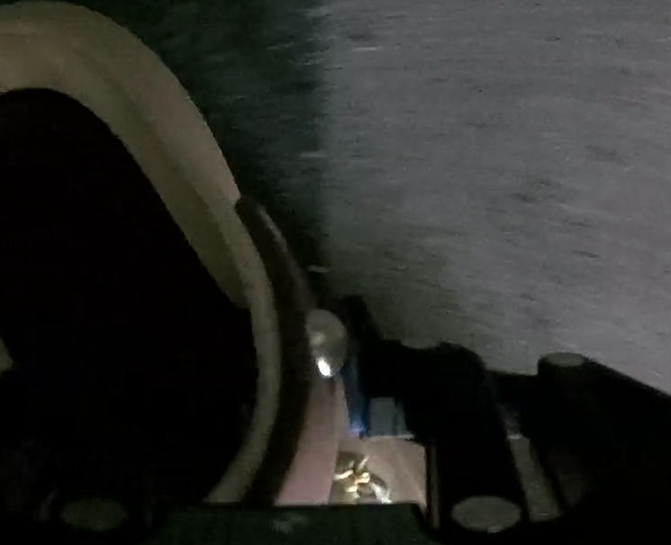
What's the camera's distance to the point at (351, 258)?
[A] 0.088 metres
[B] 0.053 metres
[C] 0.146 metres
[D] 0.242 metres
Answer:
D
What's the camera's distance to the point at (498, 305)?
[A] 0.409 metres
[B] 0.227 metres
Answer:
B
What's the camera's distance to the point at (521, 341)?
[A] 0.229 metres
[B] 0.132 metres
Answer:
A
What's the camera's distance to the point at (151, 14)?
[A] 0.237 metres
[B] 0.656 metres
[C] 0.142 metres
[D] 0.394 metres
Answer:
A
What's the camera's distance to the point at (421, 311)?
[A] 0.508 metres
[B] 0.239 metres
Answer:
B
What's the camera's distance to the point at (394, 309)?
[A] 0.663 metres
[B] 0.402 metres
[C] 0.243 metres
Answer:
C
